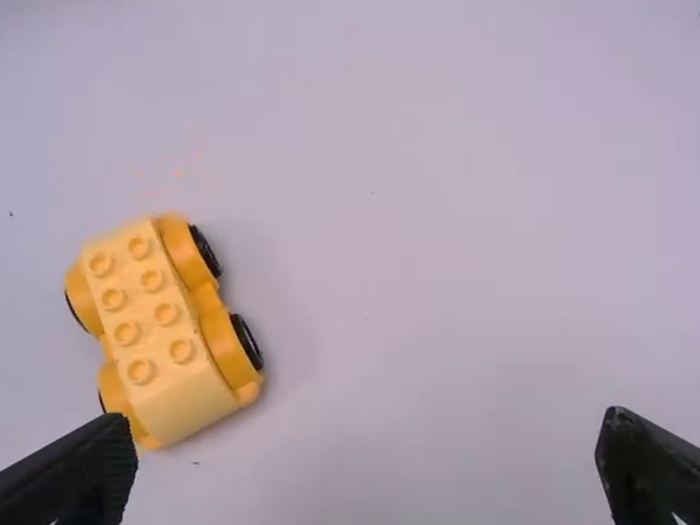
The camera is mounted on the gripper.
- Determine whether the car at (154, 317) or the surface at (208, 212) is closer to the camera.
- The car at (154, 317)
- Is the gap between the camera and the surface at (441, 363) smaller than 0.1 m? True or false?
- False
- Find the distance between the surface at (28, 445) and the camera.
- ~0.207 m
- depth from camera for the surface at (19, 357)
- ~0.221 m
- If I'm looking through this camera, how far away is the surface at (177, 423)?
- ~0.184 m
